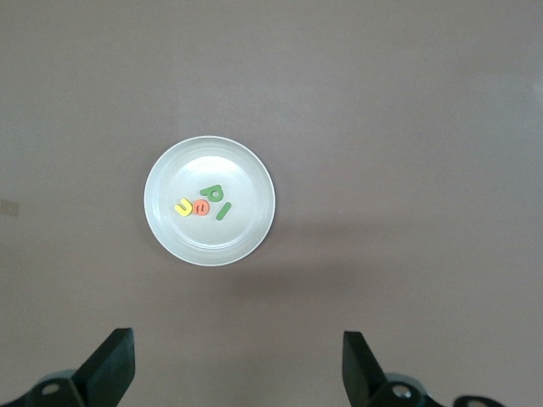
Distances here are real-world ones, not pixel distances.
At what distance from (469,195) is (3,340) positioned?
31.65 inches

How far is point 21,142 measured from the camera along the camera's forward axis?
0.546 meters

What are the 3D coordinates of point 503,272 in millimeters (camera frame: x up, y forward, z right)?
(-112, 577, 375)

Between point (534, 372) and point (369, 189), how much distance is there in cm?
41.6

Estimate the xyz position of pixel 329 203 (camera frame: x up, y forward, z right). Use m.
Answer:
(0.000, 0.562, 0.091)

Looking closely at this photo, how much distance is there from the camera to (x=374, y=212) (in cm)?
56.5

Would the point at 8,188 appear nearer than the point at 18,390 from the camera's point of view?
Yes

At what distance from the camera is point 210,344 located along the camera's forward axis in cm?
58.7

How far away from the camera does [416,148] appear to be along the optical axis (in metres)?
0.554

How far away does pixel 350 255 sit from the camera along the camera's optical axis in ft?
1.875

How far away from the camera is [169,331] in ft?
1.918

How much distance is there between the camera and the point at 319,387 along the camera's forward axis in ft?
1.944

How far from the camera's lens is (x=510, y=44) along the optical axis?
0.537 meters

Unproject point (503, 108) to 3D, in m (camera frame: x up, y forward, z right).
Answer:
(0.145, 0.548, 0.354)

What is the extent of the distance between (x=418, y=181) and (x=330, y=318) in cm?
26.1

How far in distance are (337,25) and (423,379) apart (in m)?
0.585

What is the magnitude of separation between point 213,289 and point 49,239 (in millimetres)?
279

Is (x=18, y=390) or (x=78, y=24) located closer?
(x=78, y=24)

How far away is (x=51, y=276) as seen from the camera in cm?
57.3

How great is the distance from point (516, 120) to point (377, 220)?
0.261 metres
